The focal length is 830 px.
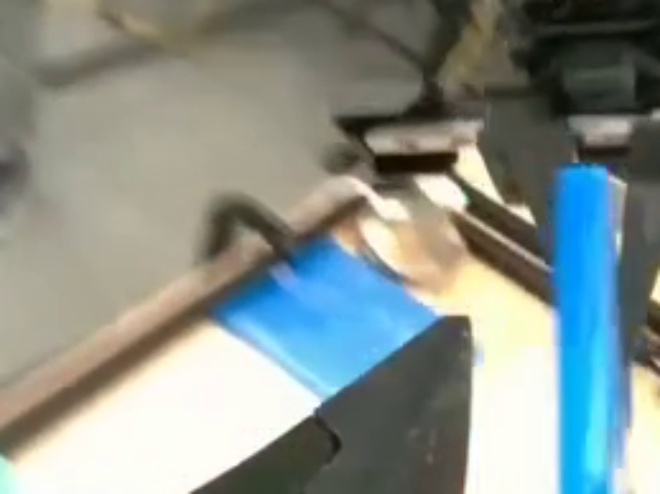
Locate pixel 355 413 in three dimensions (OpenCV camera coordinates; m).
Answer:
(0.003, 0.015, 0.076)

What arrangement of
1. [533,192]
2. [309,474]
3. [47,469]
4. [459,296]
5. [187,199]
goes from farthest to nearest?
[187,199] > [459,296] > [47,469] > [533,192] > [309,474]

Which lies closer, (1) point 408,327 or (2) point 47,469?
(2) point 47,469

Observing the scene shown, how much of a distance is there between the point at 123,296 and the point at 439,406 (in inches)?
73.78

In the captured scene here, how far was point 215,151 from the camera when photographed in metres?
2.384

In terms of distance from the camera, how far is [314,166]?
245.5cm

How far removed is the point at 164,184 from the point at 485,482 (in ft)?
5.684

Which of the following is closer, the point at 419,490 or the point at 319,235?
the point at 419,490

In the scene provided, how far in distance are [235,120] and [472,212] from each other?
177.5cm

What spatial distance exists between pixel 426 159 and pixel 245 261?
0.406m

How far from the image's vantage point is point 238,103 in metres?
2.602

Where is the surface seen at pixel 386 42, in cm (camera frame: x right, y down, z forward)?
(22.3, -79.9, 320.0)

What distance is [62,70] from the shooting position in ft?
8.196

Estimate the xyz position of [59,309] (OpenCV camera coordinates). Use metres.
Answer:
(-0.536, 0.124, 1.828)

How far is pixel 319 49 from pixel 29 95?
52.31 inches

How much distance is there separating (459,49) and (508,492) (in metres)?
1.987

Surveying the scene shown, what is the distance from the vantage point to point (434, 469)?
0.253 feet

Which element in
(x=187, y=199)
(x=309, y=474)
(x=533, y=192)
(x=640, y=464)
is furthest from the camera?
(x=187, y=199)

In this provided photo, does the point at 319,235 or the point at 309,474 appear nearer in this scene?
the point at 309,474

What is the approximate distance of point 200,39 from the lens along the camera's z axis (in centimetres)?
284.4

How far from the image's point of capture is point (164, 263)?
2.001m

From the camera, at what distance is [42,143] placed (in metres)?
2.216

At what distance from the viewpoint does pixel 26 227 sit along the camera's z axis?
1.986 metres
